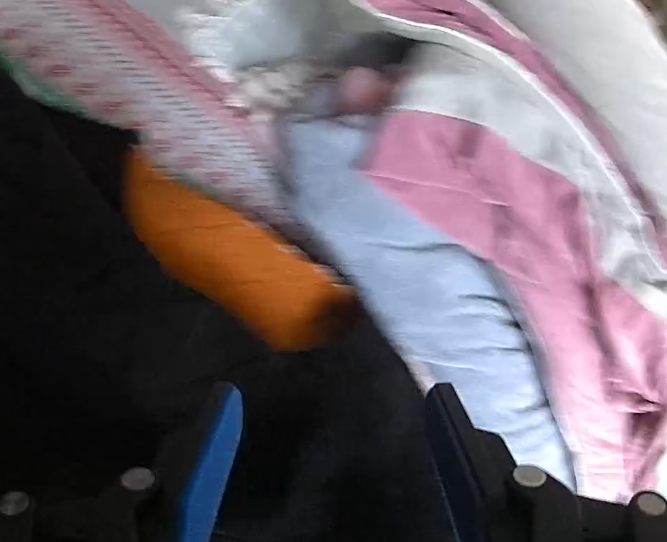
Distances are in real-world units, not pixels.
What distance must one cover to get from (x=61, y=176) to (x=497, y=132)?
310mm

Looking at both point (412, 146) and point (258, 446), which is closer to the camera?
point (258, 446)

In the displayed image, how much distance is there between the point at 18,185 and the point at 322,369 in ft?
0.80

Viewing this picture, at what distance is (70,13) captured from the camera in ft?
0.95

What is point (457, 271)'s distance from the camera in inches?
17.19

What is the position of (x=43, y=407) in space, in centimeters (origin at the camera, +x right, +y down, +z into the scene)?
(-14.2, 6.5, 17.4)

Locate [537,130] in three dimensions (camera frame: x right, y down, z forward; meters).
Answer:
(0.173, -0.121, 0.333)

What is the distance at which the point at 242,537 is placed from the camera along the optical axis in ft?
0.76

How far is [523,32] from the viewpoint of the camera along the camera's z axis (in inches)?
13.02

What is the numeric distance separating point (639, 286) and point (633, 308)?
2.3 centimetres

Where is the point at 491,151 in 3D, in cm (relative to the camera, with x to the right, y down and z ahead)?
(12.7, -9.7, 32.9)

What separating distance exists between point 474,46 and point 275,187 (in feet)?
0.78

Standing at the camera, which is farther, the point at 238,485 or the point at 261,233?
the point at 261,233

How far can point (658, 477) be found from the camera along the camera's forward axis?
1.486 feet

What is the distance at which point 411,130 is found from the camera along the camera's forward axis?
0.34 metres

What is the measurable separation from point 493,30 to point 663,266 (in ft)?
0.96

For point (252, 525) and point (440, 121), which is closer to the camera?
point (252, 525)

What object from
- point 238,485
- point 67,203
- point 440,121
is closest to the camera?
point 67,203

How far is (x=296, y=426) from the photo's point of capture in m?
0.29

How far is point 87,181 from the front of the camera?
202 mm

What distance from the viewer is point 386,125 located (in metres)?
0.34

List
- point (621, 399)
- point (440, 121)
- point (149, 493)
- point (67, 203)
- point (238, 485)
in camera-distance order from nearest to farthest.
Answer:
point (149, 493), point (67, 203), point (238, 485), point (440, 121), point (621, 399)

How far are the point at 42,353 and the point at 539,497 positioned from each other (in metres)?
0.21
